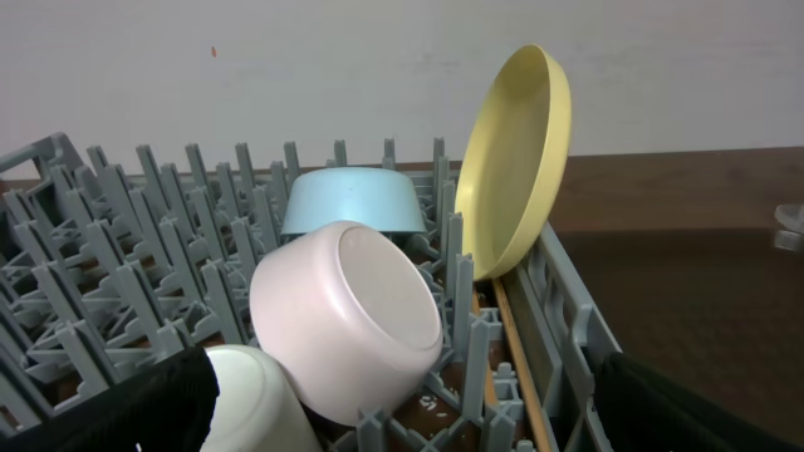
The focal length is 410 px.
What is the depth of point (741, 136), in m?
0.632
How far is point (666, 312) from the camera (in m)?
0.332
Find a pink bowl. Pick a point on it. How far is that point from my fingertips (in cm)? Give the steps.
Where the fingertips would meet: at (401, 370), depth ≈ 9.5 cm
Pink bowl: at (346, 319), depth ≈ 18.7 cm
Ahead = object depth − fingertip depth = 18.7 − 9.5 = 9.2 cm
Right of the fingertips ≈ -2.6 cm
Down from the fingertips ≈ 0.9 cm
Straight-line distance = √(ahead² + right² + down²) = √(9.2² + (-2.6)² + 0.9²) = 9.6 cm
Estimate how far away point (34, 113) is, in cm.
55.1
